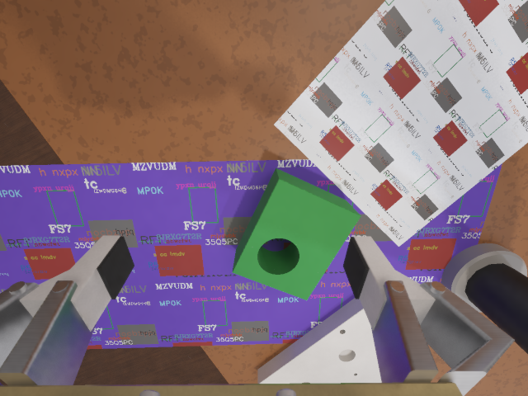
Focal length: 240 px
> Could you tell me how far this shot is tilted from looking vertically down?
19 deg
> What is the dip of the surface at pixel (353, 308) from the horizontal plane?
90 deg
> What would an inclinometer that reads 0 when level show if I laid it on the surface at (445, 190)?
0 deg
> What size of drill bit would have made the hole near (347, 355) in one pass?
2 centimeters
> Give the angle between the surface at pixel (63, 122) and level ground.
0 deg
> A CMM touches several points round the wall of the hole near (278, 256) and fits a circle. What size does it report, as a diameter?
4 centimeters
